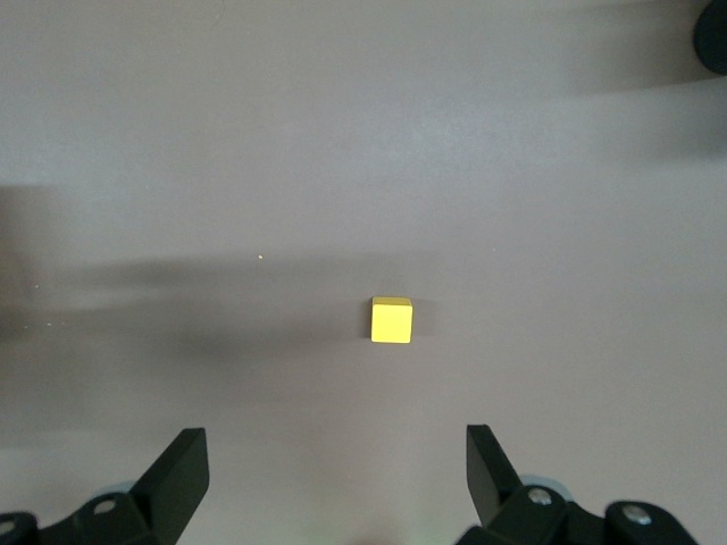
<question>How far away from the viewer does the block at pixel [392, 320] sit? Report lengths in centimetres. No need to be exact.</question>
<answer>55</answer>
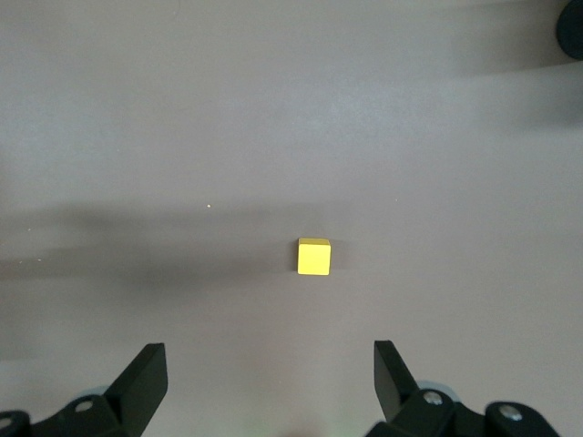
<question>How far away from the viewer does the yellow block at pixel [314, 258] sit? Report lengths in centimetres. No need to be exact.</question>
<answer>55</answer>
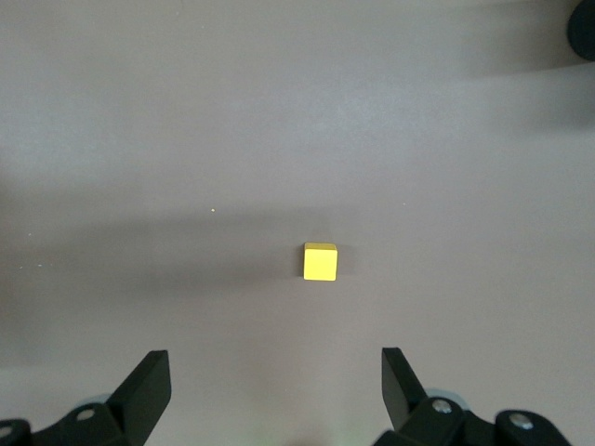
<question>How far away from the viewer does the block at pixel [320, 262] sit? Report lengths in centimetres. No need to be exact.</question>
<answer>55</answer>
